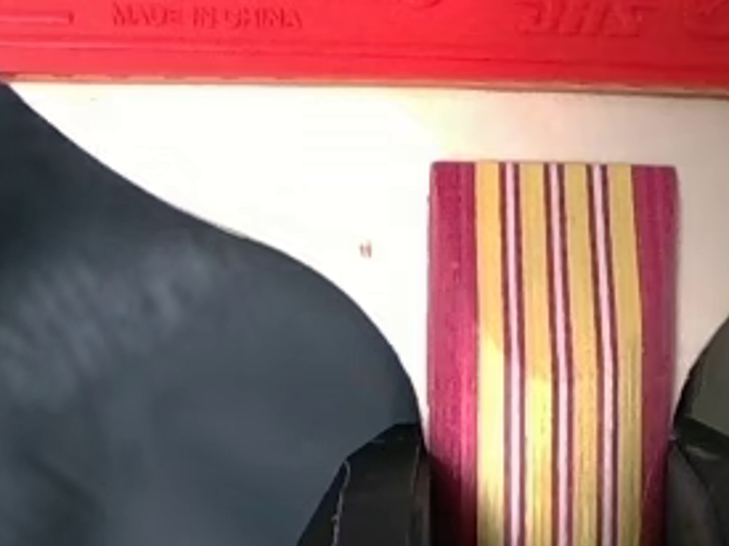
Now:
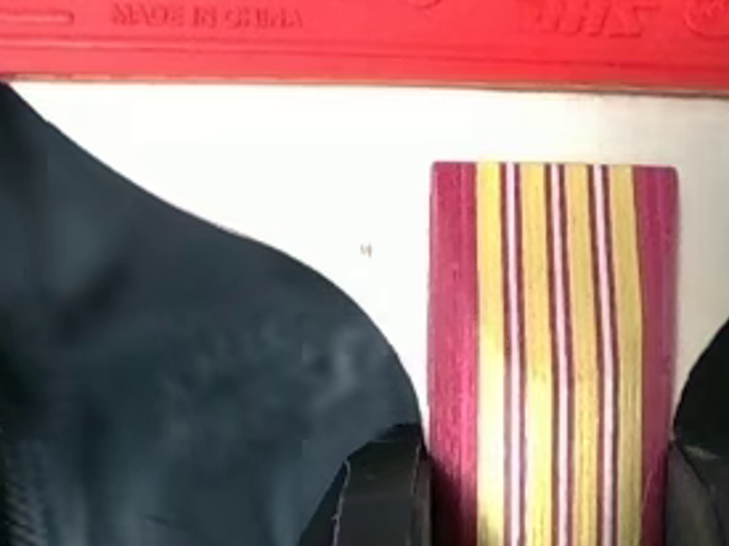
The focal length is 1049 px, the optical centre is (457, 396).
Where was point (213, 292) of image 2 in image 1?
[30, 237]
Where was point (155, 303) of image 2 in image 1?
out of view
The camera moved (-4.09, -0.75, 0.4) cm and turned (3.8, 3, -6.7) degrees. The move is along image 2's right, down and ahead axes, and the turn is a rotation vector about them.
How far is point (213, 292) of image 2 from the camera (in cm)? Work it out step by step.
In image 1: (30, 237)
Lens distortion: small
With the camera's turn undone = (30, 237) rotated by (-3.8, -3, 6.7) degrees = (-13, 252)
Shift in x = -13 - 213 = -226 px
Pixels from centre = -13 - 457 = -470 px
Depth = (focal length * move right - pixels from centre * move ahead) / shift = (1049 * (-4.09) - (-470) * 0.4) / (-226) = (-4290.41 - (-188)) / (-226) = -4102.41 / (-226) = 18.2 cm
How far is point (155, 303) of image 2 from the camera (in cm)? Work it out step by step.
In image 1: out of view, so can't triangulate
Depth by eye: about 18.0 cm
